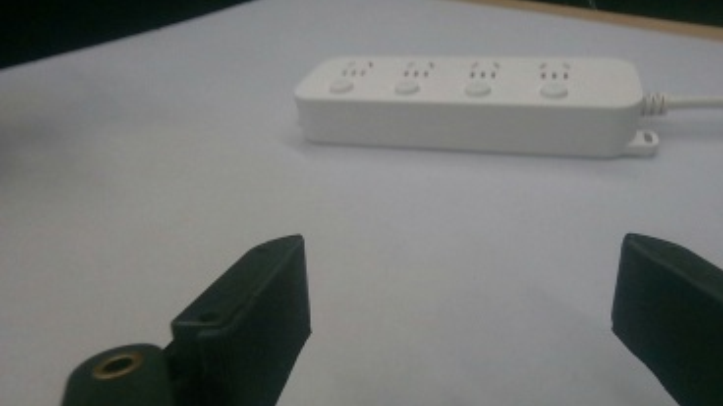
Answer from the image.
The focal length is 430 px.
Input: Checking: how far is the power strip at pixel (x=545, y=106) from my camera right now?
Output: 22.4 cm
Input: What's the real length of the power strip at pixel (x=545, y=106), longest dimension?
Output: 19.2 cm
